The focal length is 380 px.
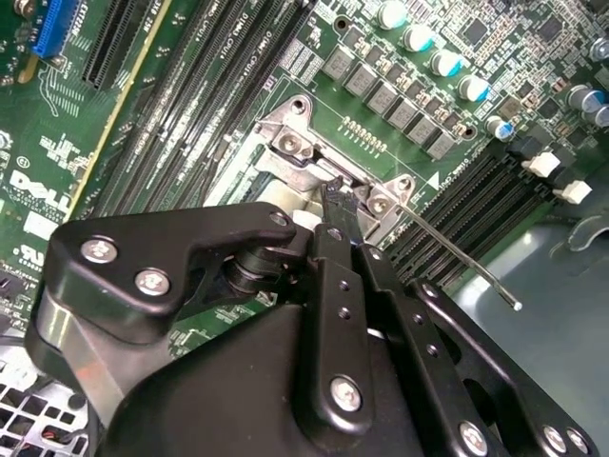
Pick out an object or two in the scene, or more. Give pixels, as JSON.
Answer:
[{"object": "thin locking lever", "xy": [486, 275]}]

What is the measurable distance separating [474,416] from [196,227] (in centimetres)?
7.3

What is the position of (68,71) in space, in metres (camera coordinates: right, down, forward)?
(-0.089, -0.058, 0.142)

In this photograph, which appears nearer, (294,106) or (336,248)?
(336,248)

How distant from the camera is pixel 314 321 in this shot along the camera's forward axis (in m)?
0.08

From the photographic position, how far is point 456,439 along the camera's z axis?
6.4 centimetres

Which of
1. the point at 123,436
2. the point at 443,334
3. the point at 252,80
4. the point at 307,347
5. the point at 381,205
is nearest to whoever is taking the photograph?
the point at 123,436

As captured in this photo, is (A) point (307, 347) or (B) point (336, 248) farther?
(B) point (336, 248)

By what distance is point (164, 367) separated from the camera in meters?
0.06

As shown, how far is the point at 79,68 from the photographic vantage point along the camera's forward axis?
5.55 inches

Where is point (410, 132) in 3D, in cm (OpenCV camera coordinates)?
(4.2, -3.6, 14.5)

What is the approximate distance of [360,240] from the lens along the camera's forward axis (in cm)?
13.7

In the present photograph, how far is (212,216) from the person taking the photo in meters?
0.10

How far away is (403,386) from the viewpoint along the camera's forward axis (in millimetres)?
82

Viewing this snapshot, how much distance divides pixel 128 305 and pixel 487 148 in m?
0.14

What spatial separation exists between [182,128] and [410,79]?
9.1cm

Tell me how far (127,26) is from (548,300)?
19.2cm

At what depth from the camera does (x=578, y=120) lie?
0.15 meters
